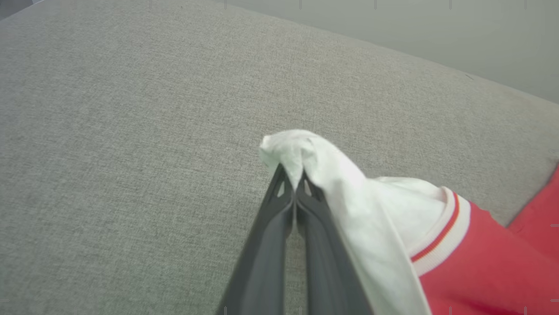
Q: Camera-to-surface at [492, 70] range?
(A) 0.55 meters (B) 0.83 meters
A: (A)
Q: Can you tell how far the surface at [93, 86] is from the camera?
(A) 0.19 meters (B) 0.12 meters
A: (A)
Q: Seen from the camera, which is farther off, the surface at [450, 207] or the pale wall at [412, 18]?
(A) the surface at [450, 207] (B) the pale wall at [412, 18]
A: (B)
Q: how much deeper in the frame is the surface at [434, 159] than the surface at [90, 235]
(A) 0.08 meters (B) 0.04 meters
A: (A)
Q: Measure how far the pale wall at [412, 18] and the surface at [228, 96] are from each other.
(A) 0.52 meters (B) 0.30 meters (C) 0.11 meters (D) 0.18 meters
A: (A)
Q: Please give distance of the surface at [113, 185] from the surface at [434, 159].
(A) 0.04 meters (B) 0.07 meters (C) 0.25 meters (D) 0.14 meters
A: (C)
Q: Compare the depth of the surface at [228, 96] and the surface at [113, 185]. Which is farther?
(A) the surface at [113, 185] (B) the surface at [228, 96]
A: (B)
